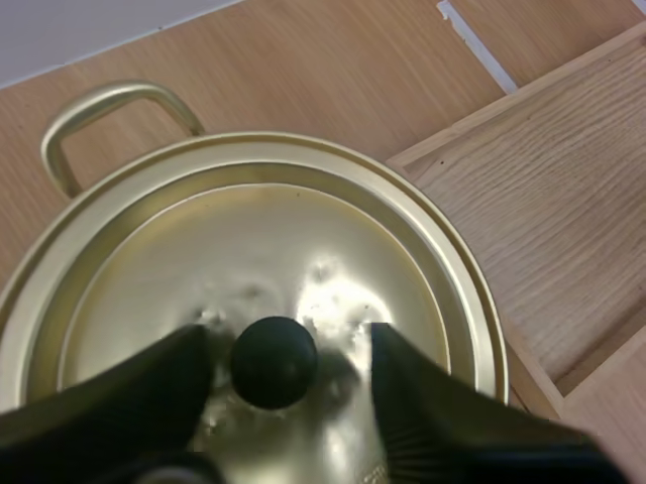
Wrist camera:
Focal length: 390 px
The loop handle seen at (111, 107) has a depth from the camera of 5 in.
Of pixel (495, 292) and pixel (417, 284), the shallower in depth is pixel (417, 284).
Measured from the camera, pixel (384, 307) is 6 in away.
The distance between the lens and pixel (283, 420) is 5 in.
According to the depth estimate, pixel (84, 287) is 5 in from the camera.
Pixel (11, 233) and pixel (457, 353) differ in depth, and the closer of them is pixel (457, 353).
